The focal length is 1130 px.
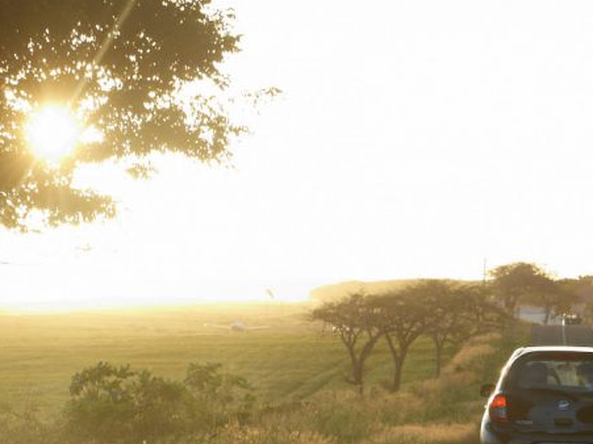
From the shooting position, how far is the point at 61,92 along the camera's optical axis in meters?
12.8

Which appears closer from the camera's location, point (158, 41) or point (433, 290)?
point (158, 41)

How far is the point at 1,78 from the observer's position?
11.9 meters

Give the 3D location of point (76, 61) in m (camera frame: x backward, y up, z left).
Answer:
(-12.70, 1.78, 2.42)

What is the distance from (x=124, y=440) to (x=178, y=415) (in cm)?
165

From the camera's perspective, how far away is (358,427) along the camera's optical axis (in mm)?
31588

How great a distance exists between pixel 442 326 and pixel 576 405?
6084 cm

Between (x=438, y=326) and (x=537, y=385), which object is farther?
(x=438, y=326)

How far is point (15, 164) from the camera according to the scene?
1296 centimetres

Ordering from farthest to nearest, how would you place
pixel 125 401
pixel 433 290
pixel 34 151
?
pixel 433 290
pixel 125 401
pixel 34 151

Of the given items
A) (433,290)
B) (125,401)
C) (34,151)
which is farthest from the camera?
(433,290)

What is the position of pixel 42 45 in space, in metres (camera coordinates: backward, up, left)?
(-11.98, 1.84, 2.63)

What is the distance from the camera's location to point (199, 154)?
15.2 m

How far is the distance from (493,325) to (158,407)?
55.6 meters

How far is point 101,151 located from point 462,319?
2473 inches

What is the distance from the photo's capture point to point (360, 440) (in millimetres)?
28099

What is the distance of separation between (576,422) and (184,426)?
14.3 metres

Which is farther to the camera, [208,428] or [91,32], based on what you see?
[208,428]

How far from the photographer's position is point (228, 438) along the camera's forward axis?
63.1 ft

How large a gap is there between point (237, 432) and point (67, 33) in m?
9.76

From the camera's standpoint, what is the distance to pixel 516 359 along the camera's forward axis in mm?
13554

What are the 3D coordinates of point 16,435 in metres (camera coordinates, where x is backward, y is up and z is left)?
(-25.72, -4.83, 6.32)

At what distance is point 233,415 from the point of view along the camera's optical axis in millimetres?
26940
